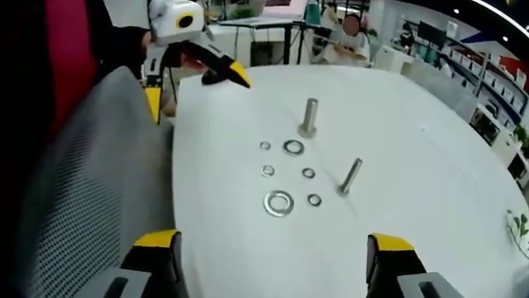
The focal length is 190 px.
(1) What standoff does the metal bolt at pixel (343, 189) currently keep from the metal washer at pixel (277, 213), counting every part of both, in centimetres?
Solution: 6.4 centimetres
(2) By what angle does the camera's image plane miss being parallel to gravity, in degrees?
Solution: 42 degrees
